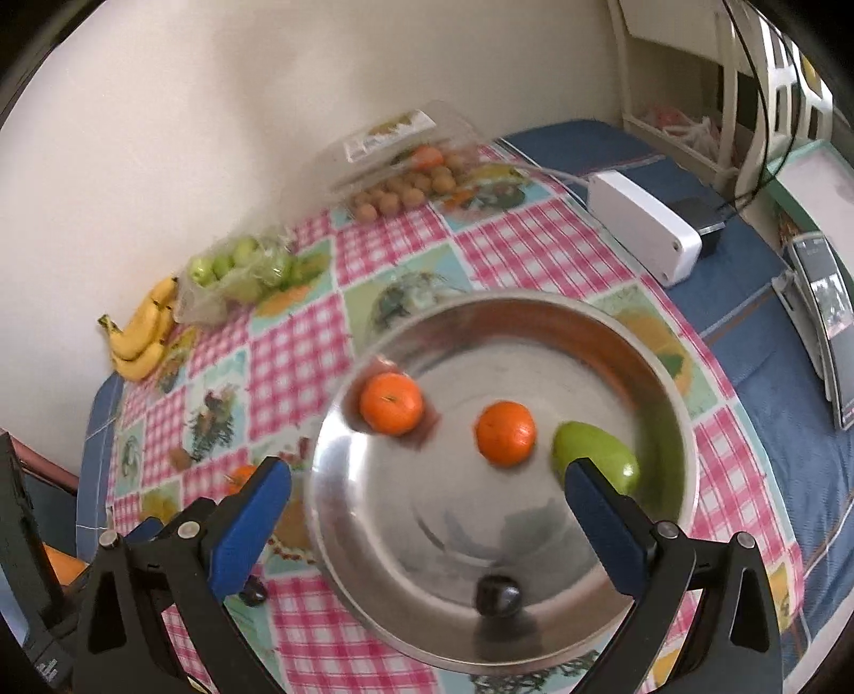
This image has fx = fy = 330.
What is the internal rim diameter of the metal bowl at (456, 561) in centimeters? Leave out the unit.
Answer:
22
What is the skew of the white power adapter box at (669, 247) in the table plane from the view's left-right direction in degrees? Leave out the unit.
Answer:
69
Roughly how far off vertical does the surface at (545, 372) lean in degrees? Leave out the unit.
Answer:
79
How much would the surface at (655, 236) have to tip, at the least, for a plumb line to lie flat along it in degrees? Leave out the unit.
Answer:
7
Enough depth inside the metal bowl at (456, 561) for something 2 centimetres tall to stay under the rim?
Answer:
yep
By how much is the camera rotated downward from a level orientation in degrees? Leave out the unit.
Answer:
54
